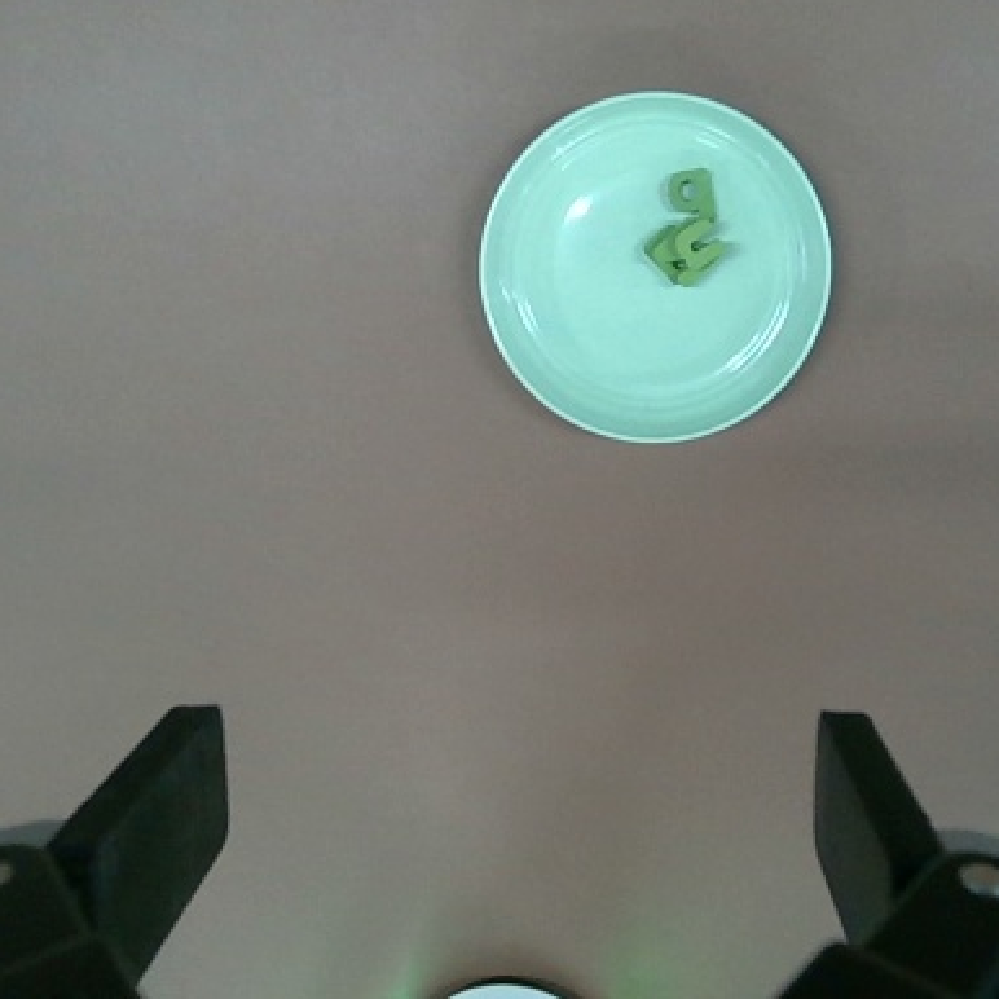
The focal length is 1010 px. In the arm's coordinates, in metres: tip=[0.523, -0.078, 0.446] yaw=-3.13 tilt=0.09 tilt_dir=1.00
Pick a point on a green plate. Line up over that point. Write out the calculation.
Green plate: at (640, 358)
Spot straight below the gripper: (603, 369)
Offset right in the image ~ 0.022 m
Offset up in the image ~ 0.007 m
Image right, in the arm's axes = (cos(yaw), sin(yaw)) = (cos(-3.13), sin(-3.13)) = (-1.000, -0.012)
Image up, in the arm's axes = (-sin(yaw), cos(yaw)) = (0.012, -1.000)
Move = offset right * image right + offset up * image up = 0.022 * (-1.000, -0.012) + 0.007 * (0.012, -1.000) = (-0.022, -0.007) m
Target = tip + move = (0.523, -0.078) + (-0.022, -0.007) = (0.501, -0.085) m
Distance to move = sqrt((-0.022)**2 + (-0.007)**2) = 0.023 m
Lined up already (within 0.02 m)? 0.023 >= 0.02, so no
